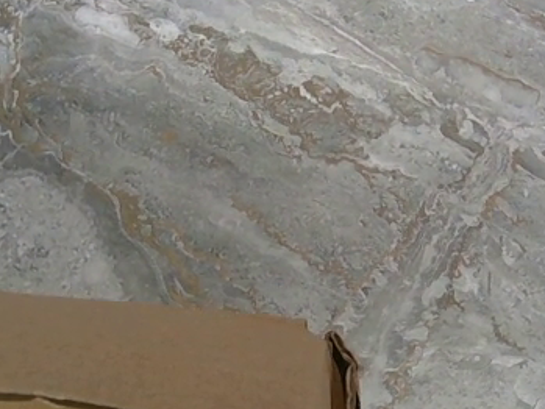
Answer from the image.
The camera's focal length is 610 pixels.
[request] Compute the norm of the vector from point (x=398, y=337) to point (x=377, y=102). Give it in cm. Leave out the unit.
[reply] 12.3
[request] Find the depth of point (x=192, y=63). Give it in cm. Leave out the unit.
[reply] 32.4
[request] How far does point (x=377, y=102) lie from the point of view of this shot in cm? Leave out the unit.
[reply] 31.8
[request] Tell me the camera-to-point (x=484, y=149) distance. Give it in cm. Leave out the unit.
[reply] 30.9
